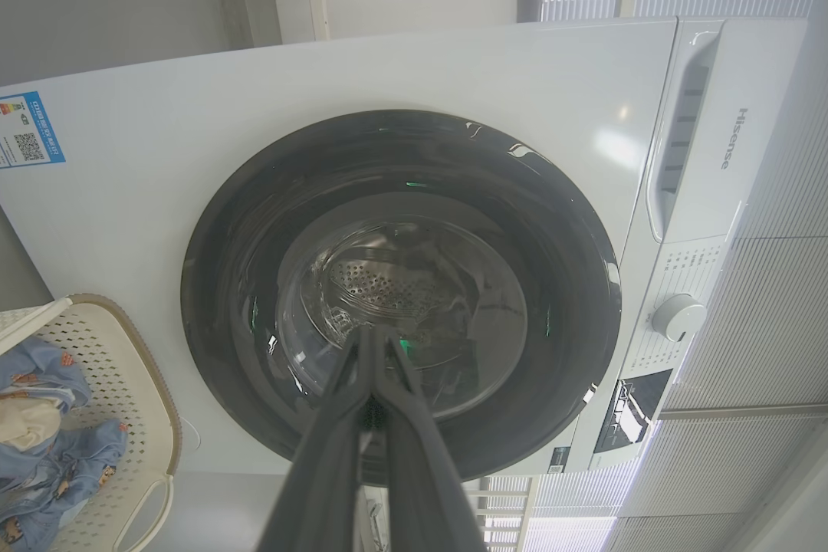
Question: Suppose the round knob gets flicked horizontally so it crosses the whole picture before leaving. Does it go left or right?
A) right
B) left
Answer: B)

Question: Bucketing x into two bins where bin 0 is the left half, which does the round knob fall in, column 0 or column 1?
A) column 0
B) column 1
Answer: B)

